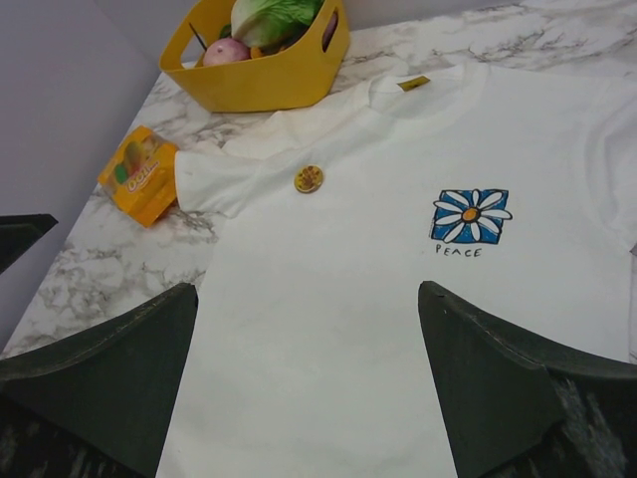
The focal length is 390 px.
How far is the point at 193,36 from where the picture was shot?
0.747m

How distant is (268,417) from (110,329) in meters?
0.373

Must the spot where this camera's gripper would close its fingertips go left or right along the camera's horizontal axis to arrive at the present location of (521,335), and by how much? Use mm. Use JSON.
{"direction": "right", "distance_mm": 53}

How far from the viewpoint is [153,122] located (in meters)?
0.822

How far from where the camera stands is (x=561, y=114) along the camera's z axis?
0.457m

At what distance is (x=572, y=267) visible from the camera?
1.236 ft

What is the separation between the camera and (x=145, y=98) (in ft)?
3.034

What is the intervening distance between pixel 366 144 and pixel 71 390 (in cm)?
52.1

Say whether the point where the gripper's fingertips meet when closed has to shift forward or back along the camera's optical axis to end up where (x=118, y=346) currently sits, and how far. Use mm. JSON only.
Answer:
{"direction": "back", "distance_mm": 56}

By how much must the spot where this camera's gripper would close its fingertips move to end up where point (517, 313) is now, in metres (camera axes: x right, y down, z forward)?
(0.197, 0.050, 0.229)

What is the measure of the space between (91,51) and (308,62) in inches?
21.28

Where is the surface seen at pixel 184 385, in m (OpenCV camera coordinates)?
(-0.173, 0.184, 0.493)

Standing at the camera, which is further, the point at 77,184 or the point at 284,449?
the point at 77,184

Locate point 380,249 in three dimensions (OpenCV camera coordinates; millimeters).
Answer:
(71, 10, 469)

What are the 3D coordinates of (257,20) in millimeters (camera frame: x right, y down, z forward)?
(-97, -337, 591)

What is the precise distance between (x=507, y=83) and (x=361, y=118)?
19.8 cm

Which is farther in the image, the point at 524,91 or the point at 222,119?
the point at 222,119

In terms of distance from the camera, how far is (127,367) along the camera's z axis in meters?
0.097

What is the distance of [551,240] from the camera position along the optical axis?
1.298 feet

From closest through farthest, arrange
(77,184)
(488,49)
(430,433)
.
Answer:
(430,433) → (488,49) → (77,184)

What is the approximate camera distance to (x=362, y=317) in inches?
17.31

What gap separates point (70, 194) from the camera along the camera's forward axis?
2.591ft

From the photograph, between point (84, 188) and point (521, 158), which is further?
point (84, 188)

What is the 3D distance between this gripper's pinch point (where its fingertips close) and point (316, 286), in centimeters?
33.5

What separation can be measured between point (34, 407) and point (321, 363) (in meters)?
0.387

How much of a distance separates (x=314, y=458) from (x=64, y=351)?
0.366 metres

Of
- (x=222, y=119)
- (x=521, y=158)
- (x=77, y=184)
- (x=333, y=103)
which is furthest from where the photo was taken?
(x=77, y=184)
